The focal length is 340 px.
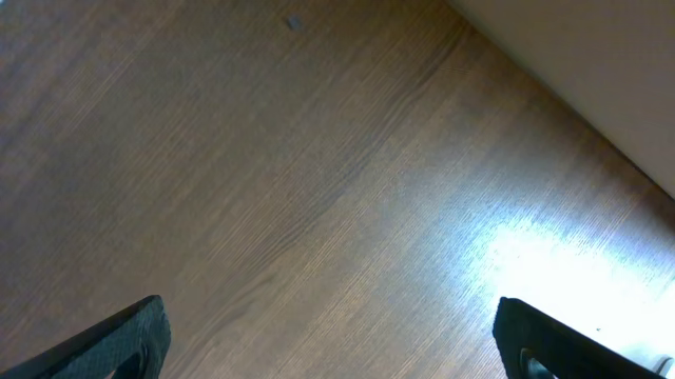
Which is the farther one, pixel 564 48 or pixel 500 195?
pixel 500 195

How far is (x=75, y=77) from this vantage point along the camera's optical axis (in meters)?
0.374

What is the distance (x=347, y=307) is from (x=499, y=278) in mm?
184

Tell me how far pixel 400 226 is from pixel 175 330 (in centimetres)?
27.8

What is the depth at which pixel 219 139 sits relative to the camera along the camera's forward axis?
38.4 centimetres

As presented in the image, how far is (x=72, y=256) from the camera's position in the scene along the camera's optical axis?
0.372m

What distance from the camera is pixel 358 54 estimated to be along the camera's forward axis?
1.300ft

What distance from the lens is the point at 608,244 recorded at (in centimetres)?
41.5

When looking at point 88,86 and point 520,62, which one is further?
point 520,62

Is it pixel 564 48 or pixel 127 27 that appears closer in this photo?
pixel 564 48

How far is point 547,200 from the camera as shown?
410mm

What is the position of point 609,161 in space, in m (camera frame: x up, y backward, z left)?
(0.033, -0.416, -0.338)

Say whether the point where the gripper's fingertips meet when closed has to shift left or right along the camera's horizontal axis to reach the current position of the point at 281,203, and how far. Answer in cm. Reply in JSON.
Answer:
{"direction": "left", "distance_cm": 6.0}

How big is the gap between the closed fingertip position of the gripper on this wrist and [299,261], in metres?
0.301

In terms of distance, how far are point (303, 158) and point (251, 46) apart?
0.460 ft

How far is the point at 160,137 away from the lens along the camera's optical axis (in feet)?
1.246

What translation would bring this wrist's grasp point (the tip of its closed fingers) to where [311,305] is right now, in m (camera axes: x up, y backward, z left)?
(-0.099, -0.295, 0.026)

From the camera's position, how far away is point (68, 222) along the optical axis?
372 millimetres

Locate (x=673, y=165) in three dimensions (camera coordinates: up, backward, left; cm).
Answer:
(2.4, -36.4, -36.4)

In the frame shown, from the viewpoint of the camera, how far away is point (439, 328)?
0.400 meters

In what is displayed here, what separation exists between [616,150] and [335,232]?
1.177 feet

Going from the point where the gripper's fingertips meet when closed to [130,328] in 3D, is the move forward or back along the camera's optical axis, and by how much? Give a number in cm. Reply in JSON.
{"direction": "back", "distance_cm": 1.8}

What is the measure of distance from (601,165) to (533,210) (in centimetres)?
10.4

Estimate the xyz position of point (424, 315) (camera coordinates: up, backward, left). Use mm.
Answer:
(-149, -398, -105)

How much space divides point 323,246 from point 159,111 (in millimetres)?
238
